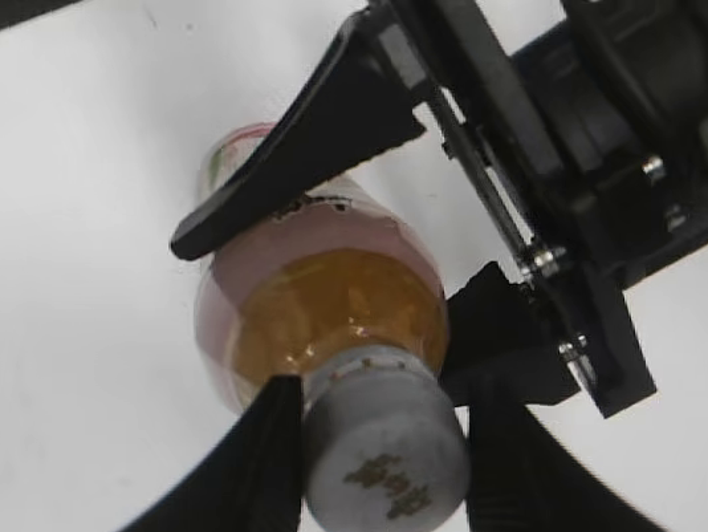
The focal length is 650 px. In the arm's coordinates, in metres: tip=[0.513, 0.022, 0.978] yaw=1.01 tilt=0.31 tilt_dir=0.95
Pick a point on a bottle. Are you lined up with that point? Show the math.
Bottle: pixel (318, 299)
Going straight down, the gripper lands at: (388, 430)
Error right in the picture ≈ -0.006 m
Error up in the picture ≈ 0.015 m
Picture right, in the arm's axes = (cos(yaw), sin(yaw)) = (cos(1.01), sin(1.01)) = (0.532, 0.847)
Picture up, in the arm's axes = (-sin(yaw), cos(yaw)) = (-0.847, 0.532)
Move = error right × picture right + error up × picture up = -0.006 × (0.532, 0.847) + 0.015 × (-0.847, 0.532) = (-0.016, 0.003) m
Goal = tip + move = (0.513, 0.022) + (-0.016, 0.003) = (0.497, 0.025) m
Distance to move = √((-0.016)² + 0.003²) = 0.016 m
Lined up (within 0.02 m)? 0.016 < 0.02, so yes
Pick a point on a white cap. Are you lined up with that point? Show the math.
White cap: pixel (387, 465)
Going straight down, the gripper lands at: (388, 430)
Error right in the picture ≈ -0.005 m
Error up in the picture ≈ 0.004 m
Picture right, in the arm's axes = (cos(yaw), sin(yaw)) = (cos(1.01), sin(1.01)) = (0.532, 0.847)
Picture up, in the arm's axes = (-sin(yaw), cos(yaw)) = (-0.847, 0.532)
Move = error right × picture right + error up × picture up = -0.005 × (0.532, 0.847) + 0.004 × (-0.847, 0.532) = (-0.006, -0.002) m
Goal = tip + move = (0.513, 0.022) + (-0.006, -0.002) = (0.507, 0.020) m
Distance to move = √((-0.006)² + (-0.002)²) = 0.006 m
Lined up (within 0.02 m)? 0.006 < 0.02, so yes
